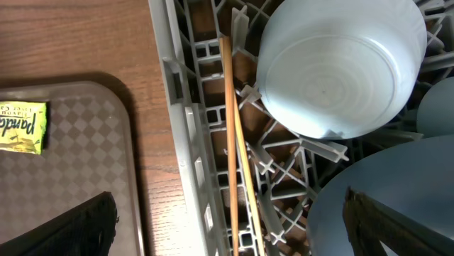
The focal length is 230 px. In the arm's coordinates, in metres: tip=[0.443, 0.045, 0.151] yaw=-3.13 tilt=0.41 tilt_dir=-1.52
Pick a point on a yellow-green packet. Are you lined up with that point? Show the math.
Yellow-green packet: at (23, 114)
Spot straight below the gripper: (227, 160)
Error right in the picture ~ -0.224 m
Error up in the picture ~ 0.046 m
Picture right, in the arm's axes = (cos(yaw), sin(yaw)) = (cos(-3.13), sin(-3.13)) = (-1.000, -0.012)
Picture up, in the arm's axes = (-sin(yaw), cos(yaw)) = (0.012, -1.000)
Move = error right * picture right + error up * picture up = -0.224 * (-1.000, -0.012) + 0.046 * (0.012, -1.000) = (0.225, -0.043) m
Target = tip + move = (0.443, 0.045) + (0.225, -0.043) = (0.668, 0.002) m
Length of the move = sqrt(0.225**2 + (-0.043)**2) = 0.229 m
Lined up (within 0.02 m)? 0.229 >= 0.02, so no
